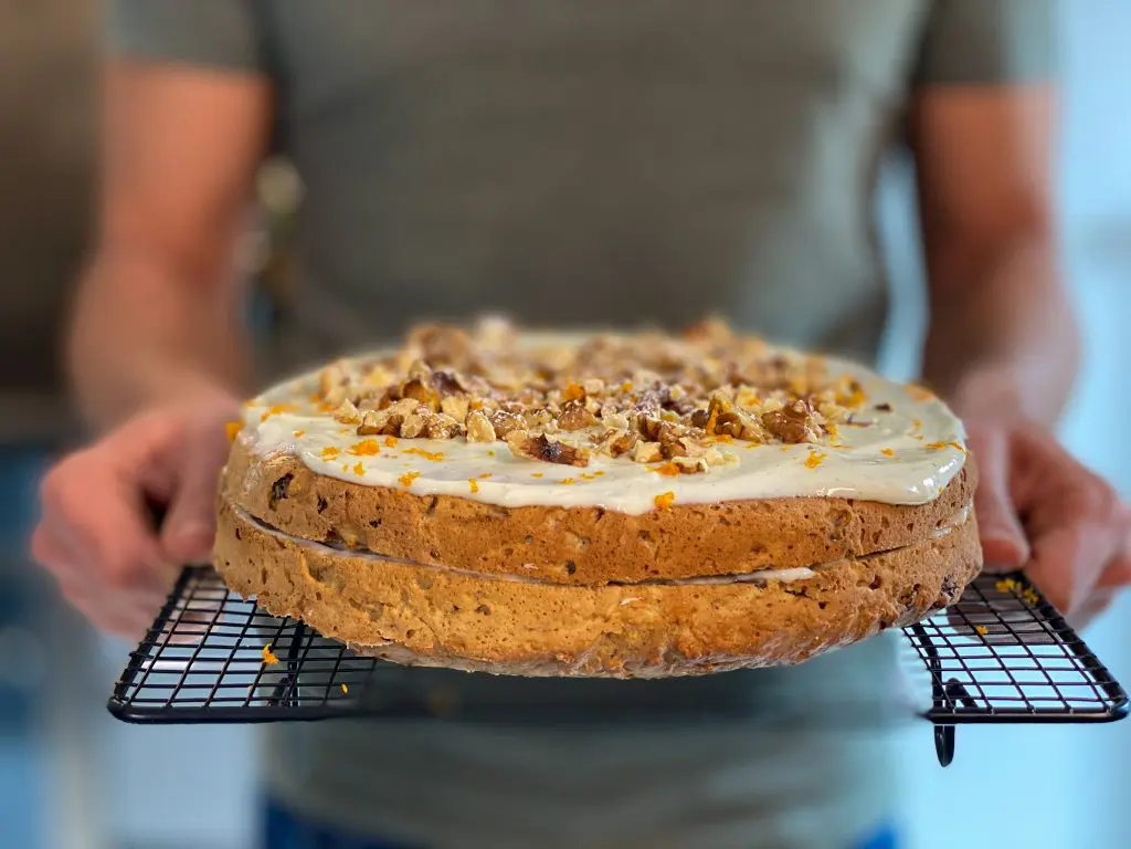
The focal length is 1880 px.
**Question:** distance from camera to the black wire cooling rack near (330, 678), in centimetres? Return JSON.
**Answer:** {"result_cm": 55.3}

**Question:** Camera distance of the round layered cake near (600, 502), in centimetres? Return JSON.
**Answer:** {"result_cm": 52.4}

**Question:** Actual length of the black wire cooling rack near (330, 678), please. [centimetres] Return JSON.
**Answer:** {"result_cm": 29.6}

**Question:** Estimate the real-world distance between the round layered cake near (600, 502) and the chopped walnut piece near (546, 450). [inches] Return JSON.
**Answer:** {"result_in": 1.2}

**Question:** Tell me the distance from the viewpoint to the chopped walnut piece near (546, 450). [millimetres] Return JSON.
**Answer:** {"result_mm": 547}

